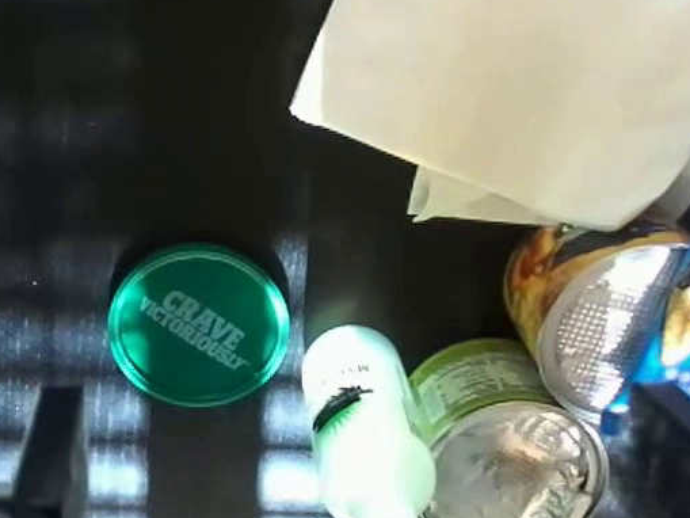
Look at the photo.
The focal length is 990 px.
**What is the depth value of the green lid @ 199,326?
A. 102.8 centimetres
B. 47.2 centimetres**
B.

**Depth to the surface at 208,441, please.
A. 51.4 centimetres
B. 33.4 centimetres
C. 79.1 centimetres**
A.

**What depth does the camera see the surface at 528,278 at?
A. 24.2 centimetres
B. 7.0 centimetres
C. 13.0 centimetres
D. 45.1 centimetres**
D.

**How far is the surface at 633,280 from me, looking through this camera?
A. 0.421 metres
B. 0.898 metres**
A.

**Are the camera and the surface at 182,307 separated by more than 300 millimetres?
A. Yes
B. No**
A.

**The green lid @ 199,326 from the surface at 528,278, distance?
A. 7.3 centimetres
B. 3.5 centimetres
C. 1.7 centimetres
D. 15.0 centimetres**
D.

